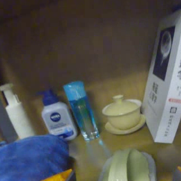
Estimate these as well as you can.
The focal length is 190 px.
In this picture, how far from the camera is the spot at (145, 89), in centimeters? Roughly is fine. Leave out the unit. Answer: 41
Can you tell me which is farther away, the spot at (7, 82) or the spot at (158, 9)? Answer: spot at (7, 82)
Depth estimate for the spot at (100, 100), please. Report lengths in centimeters. Roughly is fine. Leave out the unit. Answer: 46
Report the point-to-point distance between the spot at (100, 100) and the spot at (145, 89). Report lengths in centimeters. Roughly is fine. Leave out the unit. Answer: 12
How far apart are the spot at (158, 9) and the spot at (108, 68) in real space, point to point, in centimeters? Roughly is fine. Leave out the unit. Answer: 21
the depth at the spot at (108, 68), in centimeters? Roughly is fine. Leave out the unit. Answer: 44
Estimate the distance that separates the spot at (7, 82) and the spot at (146, 64). Report lengths in centimeters. Roughly is fine. Leave out the unit. Answer: 37
